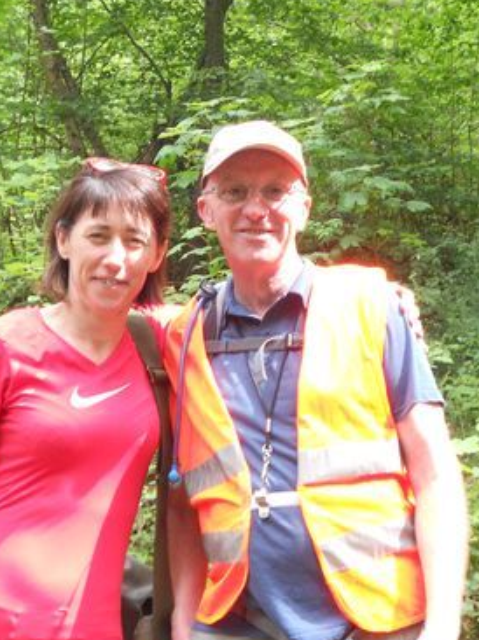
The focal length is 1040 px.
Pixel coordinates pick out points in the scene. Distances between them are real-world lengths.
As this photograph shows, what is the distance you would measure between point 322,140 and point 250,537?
16.6ft

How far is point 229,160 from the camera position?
2.67 metres

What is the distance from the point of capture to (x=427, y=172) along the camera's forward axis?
30.9ft

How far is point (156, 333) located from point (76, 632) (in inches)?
31.0

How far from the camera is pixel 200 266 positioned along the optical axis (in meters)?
7.62

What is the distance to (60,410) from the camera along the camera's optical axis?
256 cm

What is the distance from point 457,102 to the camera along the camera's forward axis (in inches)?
395

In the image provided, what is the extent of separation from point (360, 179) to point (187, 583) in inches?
200

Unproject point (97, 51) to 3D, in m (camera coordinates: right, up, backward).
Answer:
(-1.44, 2.71, -10.34)

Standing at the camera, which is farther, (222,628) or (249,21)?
(249,21)

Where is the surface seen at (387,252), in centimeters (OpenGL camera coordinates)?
(128, 58, -899)

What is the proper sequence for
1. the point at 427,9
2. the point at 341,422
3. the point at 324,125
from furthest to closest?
the point at 427,9, the point at 324,125, the point at 341,422

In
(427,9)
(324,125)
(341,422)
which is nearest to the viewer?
(341,422)

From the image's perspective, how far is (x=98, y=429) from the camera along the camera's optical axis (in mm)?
2576

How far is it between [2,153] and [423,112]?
13.7 feet

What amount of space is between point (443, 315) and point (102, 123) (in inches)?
162

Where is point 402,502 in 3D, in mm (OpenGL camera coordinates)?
(376, -418, -2431)

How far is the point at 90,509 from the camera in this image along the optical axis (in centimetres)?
258

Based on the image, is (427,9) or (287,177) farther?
(427,9)

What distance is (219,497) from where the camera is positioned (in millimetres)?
2504

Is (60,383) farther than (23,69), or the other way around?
(23,69)

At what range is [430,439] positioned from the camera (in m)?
2.40

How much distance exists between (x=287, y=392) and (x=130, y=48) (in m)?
8.67
